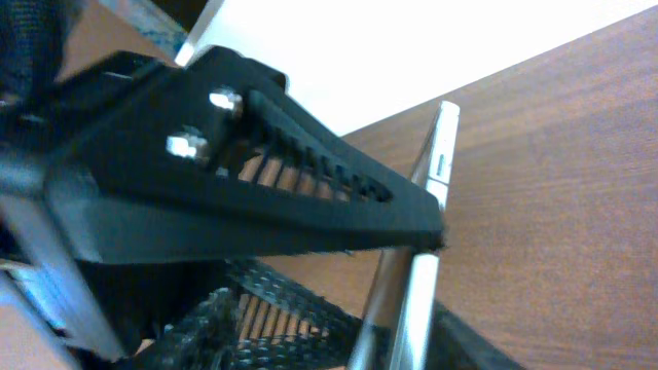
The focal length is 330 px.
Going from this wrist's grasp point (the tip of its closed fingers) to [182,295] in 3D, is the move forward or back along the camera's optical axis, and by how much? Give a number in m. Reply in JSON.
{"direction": "forward", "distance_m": 0.044}

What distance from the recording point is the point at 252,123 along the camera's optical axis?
95mm

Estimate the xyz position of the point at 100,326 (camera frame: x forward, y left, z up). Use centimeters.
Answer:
(8.2, 5.6, -3.5)

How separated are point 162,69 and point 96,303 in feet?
0.184

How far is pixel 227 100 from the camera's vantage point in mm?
83

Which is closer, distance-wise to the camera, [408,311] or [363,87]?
[408,311]

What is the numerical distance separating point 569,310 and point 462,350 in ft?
0.896

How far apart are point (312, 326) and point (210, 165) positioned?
101 millimetres

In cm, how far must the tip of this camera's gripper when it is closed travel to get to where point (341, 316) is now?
5.3

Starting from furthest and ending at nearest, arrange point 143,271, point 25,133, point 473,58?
point 473,58
point 143,271
point 25,133

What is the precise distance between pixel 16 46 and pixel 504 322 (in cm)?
36.4

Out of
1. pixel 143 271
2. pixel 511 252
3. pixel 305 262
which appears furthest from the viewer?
pixel 305 262

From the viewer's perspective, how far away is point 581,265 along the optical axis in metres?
0.278

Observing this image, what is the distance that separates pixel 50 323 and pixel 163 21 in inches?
33.50

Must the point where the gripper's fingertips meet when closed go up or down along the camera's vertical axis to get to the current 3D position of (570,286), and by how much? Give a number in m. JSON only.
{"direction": "down", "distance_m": 0.050}

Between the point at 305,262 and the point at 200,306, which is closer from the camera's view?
the point at 200,306

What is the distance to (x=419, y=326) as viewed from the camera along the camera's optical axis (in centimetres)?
7.3

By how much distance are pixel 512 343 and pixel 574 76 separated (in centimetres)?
32.6

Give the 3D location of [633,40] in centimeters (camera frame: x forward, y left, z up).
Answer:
(37.1, -34.4, 16.1)

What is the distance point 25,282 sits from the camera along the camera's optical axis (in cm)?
7.3

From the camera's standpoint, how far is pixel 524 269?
309mm

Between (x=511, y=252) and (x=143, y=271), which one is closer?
(x=143, y=271)

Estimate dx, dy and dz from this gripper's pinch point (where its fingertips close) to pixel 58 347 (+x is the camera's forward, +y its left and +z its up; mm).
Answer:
(1, 77, -13)

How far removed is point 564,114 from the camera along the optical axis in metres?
0.379

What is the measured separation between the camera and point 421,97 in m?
0.608

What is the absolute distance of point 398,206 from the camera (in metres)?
0.082

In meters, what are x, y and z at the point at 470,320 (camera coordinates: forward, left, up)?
(0.318, -0.138, -0.130)
